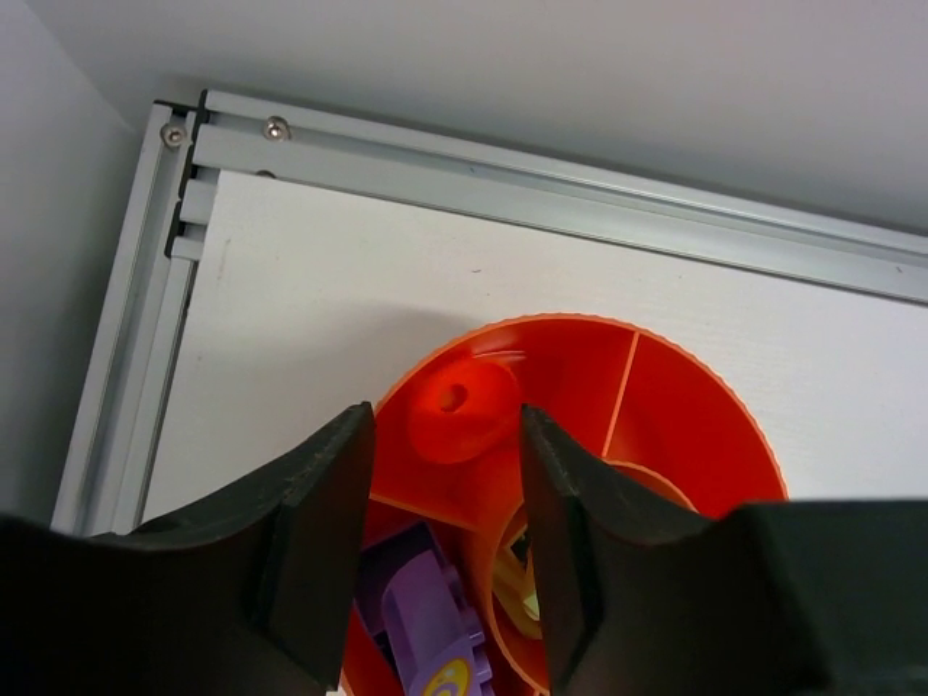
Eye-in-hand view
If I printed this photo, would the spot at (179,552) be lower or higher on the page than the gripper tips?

lower

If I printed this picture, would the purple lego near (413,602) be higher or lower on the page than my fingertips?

lower

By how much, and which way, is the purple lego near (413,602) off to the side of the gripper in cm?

0.9 centimeters left

